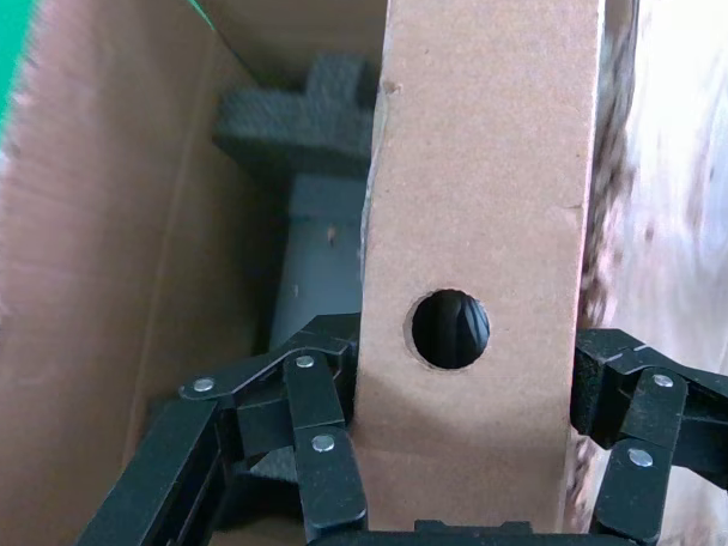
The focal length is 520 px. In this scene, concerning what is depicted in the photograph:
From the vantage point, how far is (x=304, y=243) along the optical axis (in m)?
0.492

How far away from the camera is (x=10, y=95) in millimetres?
547

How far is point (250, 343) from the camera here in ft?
1.738

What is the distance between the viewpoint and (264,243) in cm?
53.2

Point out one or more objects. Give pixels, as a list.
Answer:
- box (468,171)

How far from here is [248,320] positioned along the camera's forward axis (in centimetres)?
52.2

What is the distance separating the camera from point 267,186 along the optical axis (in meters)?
0.523

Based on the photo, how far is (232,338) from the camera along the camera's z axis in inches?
19.71

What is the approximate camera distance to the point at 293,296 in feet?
1.611

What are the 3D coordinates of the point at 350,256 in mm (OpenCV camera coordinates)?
(-11, -15, 483)
